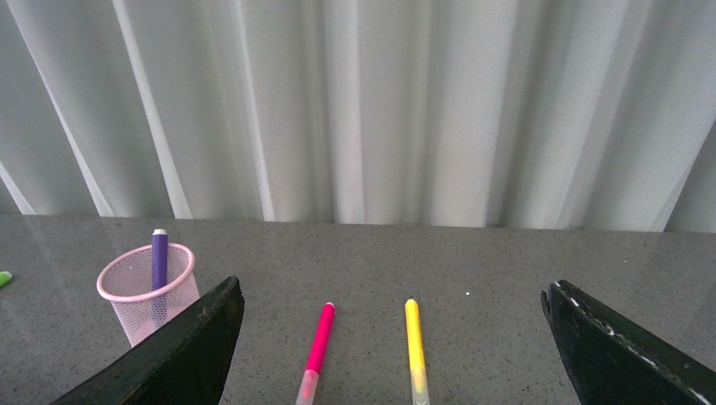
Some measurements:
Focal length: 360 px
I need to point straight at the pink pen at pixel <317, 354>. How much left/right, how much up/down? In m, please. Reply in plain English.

The move is 0.054 meters to the left and 0.261 meters down.

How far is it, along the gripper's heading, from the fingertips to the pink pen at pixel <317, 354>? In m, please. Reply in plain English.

Roughly 0.177 meters ahead of the tips.

